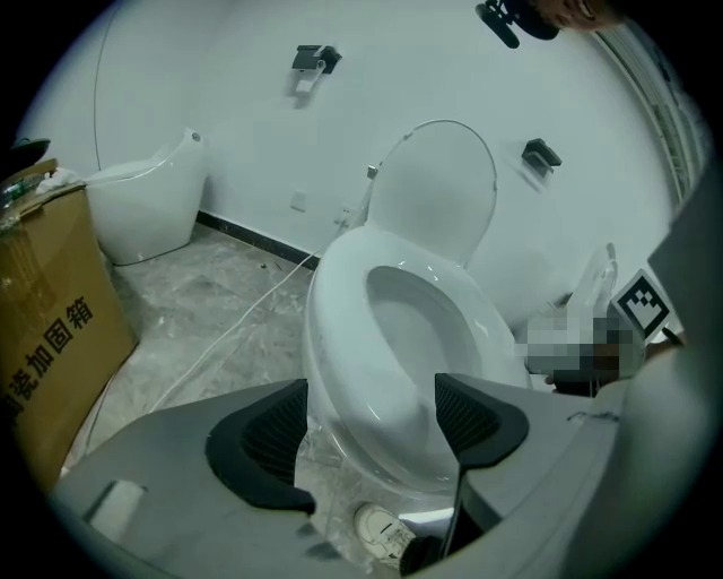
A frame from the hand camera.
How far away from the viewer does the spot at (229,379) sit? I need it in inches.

It's roughly 14.3 in from the lens.

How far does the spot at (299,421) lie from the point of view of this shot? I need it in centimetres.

I'd say 7.3 cm.

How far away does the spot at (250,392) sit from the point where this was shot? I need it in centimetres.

6.0 cm or so.

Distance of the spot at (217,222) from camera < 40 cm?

No.

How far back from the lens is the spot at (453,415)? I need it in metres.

I'd say 0.060 m.

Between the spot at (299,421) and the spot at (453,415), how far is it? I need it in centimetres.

Roughly 7.5 cm.

